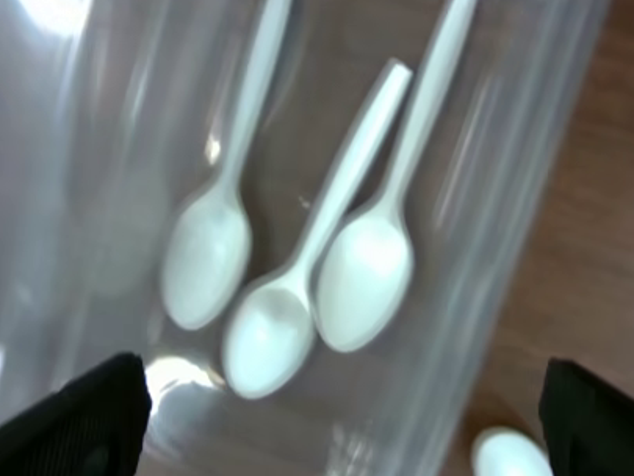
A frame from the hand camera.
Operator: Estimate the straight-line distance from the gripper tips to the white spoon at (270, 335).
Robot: 14.0 centimeters.
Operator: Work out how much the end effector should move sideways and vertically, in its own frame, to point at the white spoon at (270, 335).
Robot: 3.3 centimeters to the left / 8.2 centimeters down.
